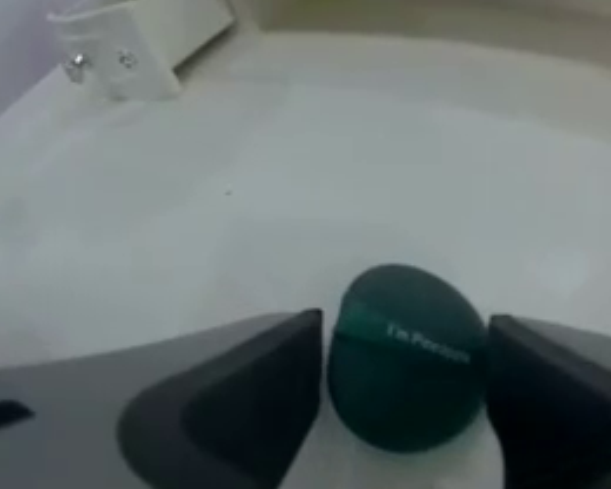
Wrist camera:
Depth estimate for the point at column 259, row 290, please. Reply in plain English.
0.153 metres or so.

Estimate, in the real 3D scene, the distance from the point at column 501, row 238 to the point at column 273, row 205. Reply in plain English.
Straight line: 0.103 metres.

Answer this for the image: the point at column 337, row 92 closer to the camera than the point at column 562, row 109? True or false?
False.

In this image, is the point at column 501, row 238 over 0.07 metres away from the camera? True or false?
True.

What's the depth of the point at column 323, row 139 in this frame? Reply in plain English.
About 0.185 metres.

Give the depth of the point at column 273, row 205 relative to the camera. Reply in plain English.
Its depth is about 0.172 metres.

